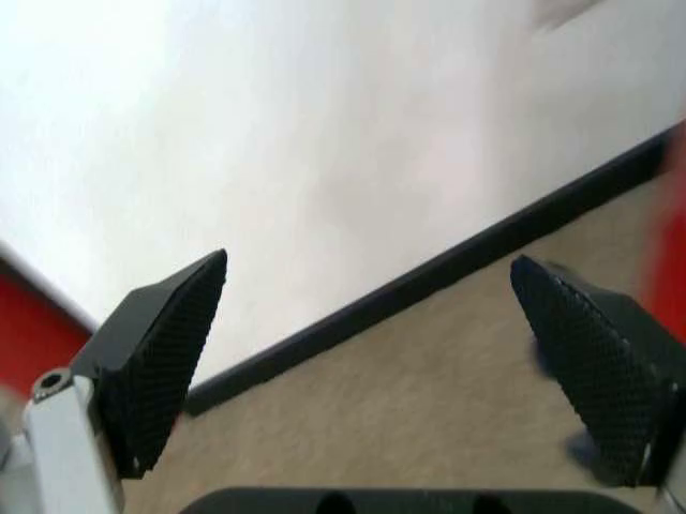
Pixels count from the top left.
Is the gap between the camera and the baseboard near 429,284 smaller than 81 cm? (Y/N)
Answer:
Y.
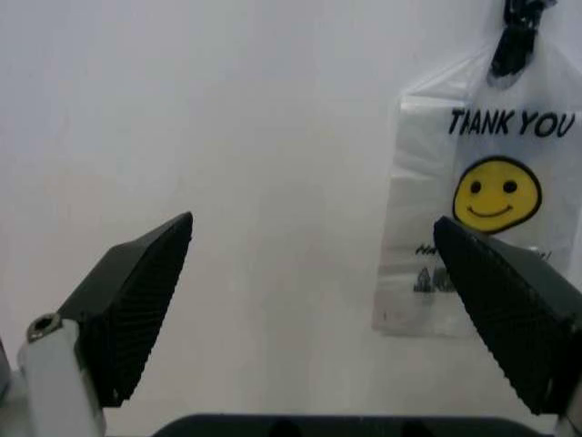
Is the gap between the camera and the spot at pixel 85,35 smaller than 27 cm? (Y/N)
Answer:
N.
